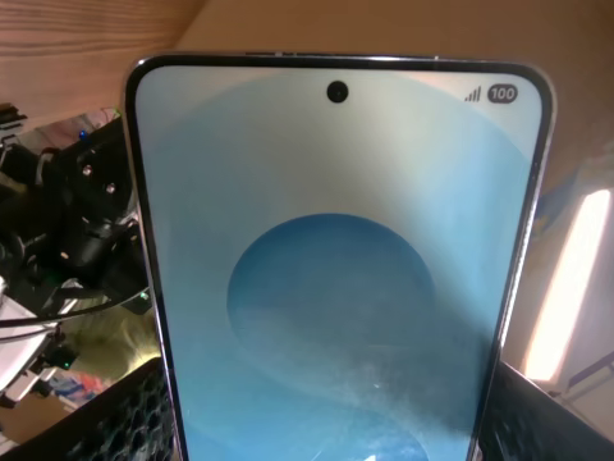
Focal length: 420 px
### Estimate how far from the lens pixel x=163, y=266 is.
8.0cm

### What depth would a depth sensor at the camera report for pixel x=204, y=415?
9.0cm

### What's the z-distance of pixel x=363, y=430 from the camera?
9.1cm

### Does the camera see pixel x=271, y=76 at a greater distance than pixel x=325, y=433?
no

